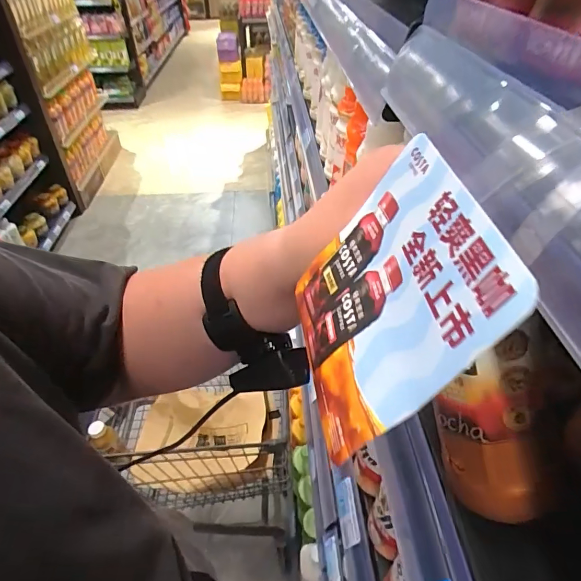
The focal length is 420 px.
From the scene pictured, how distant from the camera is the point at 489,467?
216mm

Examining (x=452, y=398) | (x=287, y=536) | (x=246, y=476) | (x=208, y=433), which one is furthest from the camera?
(x=287, y=536)

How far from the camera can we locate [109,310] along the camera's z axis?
363 mm

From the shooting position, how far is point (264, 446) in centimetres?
88.8

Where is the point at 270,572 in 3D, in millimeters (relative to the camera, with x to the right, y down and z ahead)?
(-59, 848, 1255)

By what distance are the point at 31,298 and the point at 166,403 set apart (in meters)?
0.946

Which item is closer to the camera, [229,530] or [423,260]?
[423,260]

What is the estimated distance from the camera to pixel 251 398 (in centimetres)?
119.6

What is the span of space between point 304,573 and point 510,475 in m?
1.006

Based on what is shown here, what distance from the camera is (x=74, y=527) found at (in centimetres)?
25.3

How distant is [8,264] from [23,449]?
140mm

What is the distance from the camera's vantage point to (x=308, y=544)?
107.8cm

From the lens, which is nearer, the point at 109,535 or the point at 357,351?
the point at 357,351

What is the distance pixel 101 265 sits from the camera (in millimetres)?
396

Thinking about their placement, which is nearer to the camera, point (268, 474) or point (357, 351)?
point (357, 351)

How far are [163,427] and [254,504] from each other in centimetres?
52.6

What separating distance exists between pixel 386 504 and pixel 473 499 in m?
0.207

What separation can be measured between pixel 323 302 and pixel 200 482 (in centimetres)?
93.8

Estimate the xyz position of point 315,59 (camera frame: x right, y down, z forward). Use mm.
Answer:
(49, -456, 826)

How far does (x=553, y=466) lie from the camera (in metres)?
0.281

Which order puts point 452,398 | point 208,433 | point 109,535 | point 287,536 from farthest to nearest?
point 287,536, point 208,433, point 109,535, point 452,398

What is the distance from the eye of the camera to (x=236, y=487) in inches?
39.67

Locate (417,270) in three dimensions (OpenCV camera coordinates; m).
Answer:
(0.037, -0.006, 0.121)
